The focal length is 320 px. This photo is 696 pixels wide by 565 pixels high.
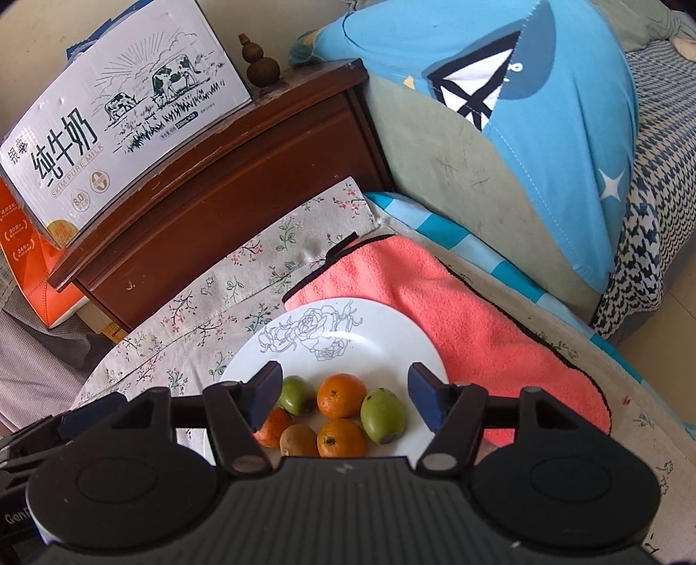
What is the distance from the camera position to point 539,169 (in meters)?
0.168

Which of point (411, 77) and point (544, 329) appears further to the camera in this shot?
point (411, 77)

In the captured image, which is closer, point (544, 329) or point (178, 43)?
point (544, 329)

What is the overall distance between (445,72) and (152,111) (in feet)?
1.088

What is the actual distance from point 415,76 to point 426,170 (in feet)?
0.393

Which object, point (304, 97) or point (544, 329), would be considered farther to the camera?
point (304, 97)

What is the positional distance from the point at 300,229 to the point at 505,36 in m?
0.307

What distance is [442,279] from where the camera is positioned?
25.6cm

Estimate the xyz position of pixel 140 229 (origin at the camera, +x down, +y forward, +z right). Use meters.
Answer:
(-0.077, 0.334, -0.246)

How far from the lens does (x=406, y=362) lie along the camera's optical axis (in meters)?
0.216

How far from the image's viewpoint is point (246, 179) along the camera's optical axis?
1.167 feet

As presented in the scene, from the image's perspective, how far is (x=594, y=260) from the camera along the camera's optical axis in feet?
0.582

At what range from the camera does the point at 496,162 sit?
8.17 inches

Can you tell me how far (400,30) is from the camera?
19.9cm

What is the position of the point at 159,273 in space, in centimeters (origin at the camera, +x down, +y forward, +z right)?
(-2.6, 37.9, -24.3)

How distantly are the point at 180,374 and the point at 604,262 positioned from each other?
16.55 inches

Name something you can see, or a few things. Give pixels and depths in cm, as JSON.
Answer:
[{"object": "floral cloth", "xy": [244, 283], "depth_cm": 37.4}, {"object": "towel", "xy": [457, 313], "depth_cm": 21.8}, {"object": "pillow", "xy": [544, 131], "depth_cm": 14.7}, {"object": "nightstand", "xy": [226, 183], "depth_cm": 34.8}, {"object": "fruits", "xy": [342, 396], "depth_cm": 20.0}, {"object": "milk carton", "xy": [122, 117], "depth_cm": 28.6}]

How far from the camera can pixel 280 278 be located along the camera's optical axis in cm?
37.6
